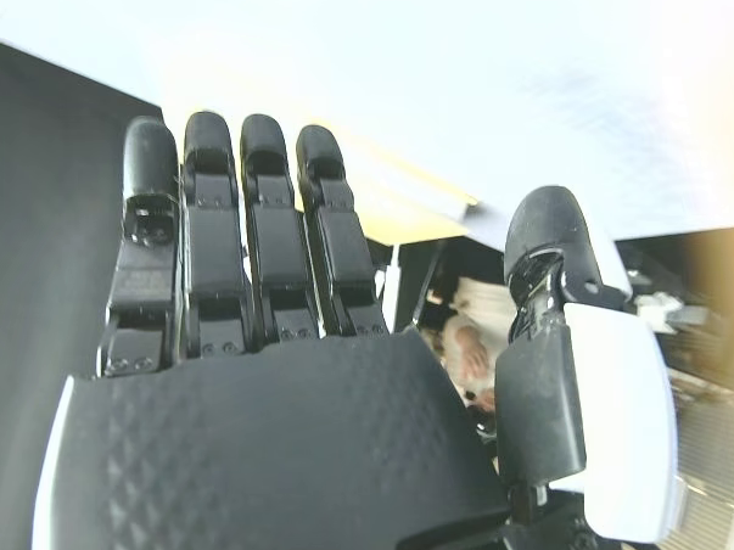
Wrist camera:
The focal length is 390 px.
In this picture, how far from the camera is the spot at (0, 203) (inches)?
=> 15.6 in
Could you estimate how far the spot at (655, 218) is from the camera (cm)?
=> 27.7 cm
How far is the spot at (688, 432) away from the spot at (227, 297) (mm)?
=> 2258 mm
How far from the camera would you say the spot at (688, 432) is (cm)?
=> 163.1 cm
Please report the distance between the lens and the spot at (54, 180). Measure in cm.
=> 42.1 cm
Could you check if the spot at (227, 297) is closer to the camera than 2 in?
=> No
